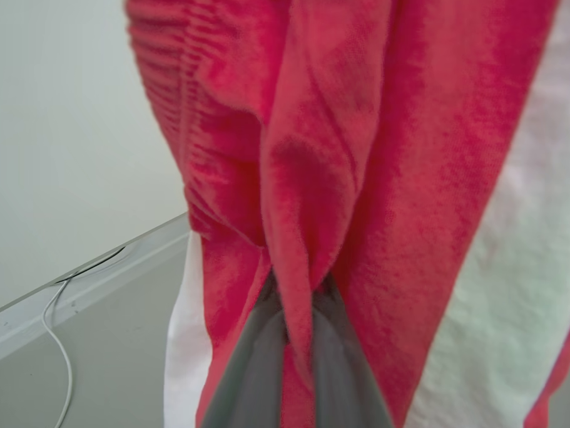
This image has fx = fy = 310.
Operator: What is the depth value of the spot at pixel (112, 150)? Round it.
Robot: Approximately 0.67 meters
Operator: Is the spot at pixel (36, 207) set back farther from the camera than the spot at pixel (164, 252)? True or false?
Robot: False
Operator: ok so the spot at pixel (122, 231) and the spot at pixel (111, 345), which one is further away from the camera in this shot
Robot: The spot at pixel (122, 231)
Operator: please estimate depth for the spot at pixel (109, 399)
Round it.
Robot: Approximately 0.48 meters
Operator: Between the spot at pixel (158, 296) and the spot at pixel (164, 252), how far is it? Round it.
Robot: Approximately 0.17 meters
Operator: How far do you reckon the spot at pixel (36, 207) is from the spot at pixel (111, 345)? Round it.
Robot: Approximately 0.30 meters
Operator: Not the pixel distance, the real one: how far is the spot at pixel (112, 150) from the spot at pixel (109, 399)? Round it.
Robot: Approximately 0.48 meters
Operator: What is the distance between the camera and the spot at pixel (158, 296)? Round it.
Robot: Approximately 0.68 meters
